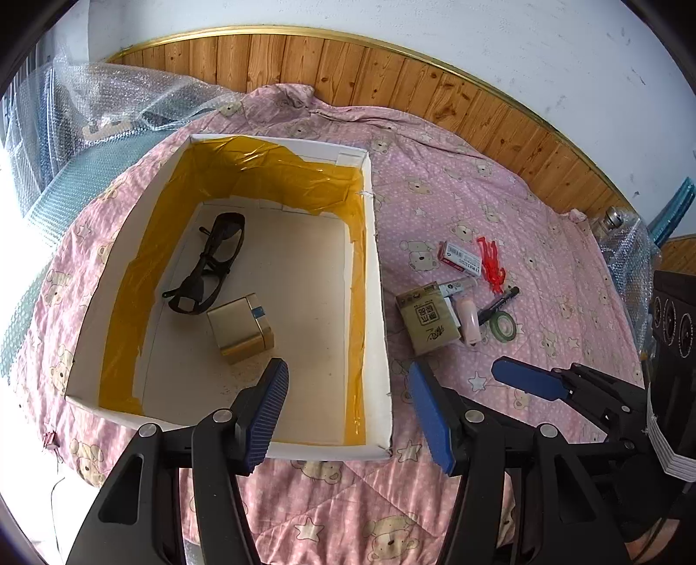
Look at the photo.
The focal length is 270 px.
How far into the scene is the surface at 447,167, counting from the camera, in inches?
approximately 21.2 in
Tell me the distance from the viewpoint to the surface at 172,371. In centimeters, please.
approximately 22.5 cm
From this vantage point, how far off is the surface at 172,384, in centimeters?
approximately 21.9 cm
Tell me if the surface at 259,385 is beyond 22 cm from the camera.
no
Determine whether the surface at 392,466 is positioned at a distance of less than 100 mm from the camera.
no
